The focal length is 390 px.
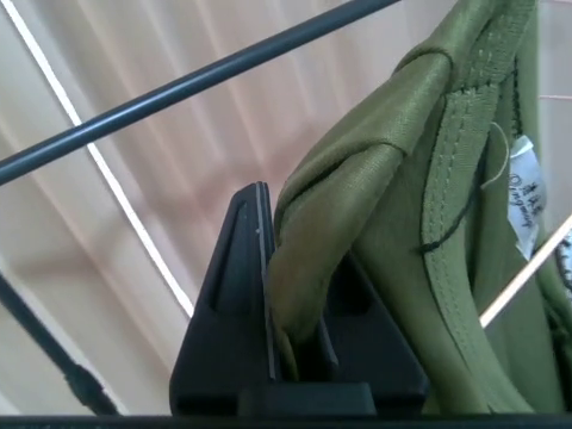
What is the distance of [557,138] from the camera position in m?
1.029

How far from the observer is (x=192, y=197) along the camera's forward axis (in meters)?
0.719

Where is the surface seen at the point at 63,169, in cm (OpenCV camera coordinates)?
(-37.5, -7.6, 61.7)

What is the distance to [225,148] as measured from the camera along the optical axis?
693mm

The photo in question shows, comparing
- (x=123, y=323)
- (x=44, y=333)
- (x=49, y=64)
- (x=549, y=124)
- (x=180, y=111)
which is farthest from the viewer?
(x=549, y=124)

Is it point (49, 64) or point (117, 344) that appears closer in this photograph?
point (49, 64)

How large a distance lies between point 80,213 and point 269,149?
36.5 cm

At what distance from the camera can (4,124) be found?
0.569 m

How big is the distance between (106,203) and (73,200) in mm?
62

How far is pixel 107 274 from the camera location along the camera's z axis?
73.0cm

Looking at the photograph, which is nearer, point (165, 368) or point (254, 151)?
point (254, 151)

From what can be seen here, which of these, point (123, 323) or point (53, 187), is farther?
point (123, 323)

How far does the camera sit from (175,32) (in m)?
0.590

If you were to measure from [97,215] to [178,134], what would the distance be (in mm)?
205

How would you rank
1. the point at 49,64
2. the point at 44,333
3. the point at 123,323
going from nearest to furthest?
the point at 44,333, the point at 49,64, the point at 123,323

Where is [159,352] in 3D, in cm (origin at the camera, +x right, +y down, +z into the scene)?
(-28.2, 30.6, 83.7)

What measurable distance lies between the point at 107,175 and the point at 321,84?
0.414 m

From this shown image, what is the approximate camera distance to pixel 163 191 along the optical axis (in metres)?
0.688

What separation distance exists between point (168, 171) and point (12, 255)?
304 mm

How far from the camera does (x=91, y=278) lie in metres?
0.721

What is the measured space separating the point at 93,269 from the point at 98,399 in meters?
0.299

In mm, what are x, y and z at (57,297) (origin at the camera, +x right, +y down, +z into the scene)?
(-419, 152, 670)

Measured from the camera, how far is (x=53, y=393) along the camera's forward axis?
0.749 m
